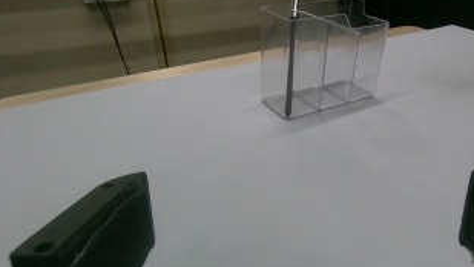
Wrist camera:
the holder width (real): 13.4 centimeters
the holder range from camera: 32.1 centimeters
